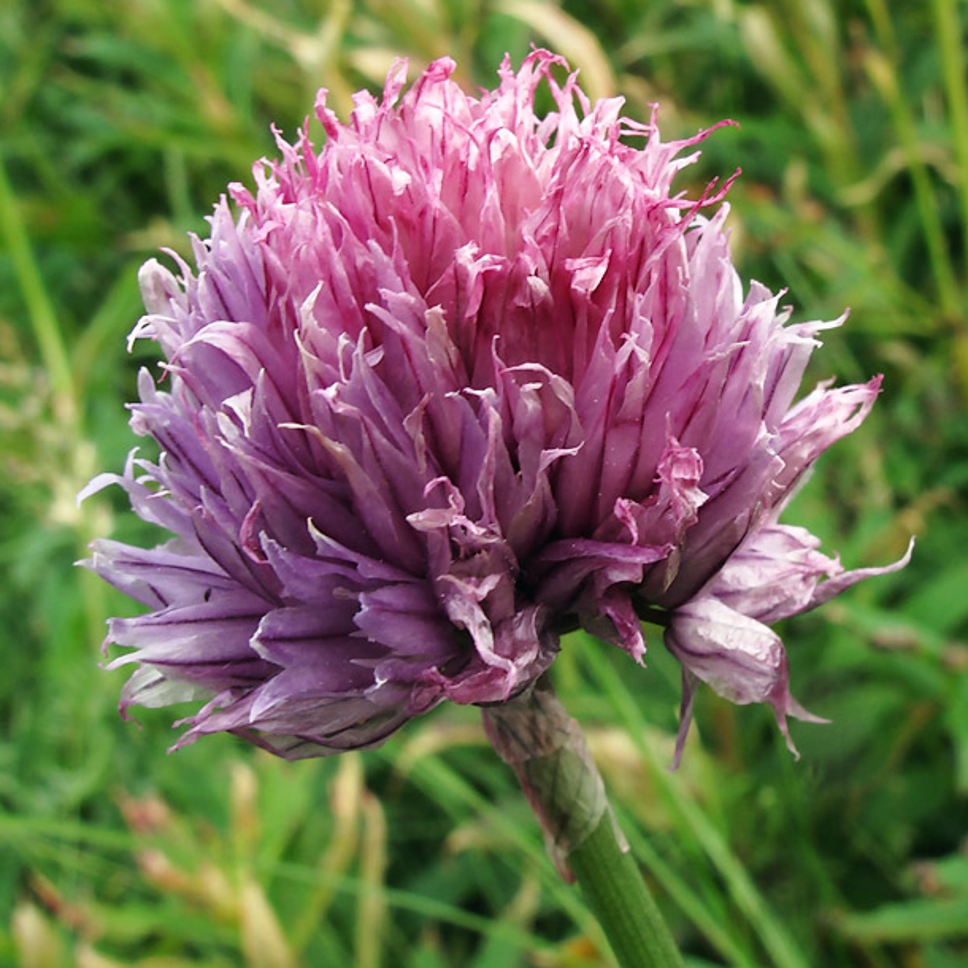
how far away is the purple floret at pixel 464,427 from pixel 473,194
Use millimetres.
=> 11 millimeters
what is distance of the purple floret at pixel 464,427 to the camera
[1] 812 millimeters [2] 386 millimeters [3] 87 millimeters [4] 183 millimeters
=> [3] 87 millimeters
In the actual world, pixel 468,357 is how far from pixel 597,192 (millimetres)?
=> 10 millimeters
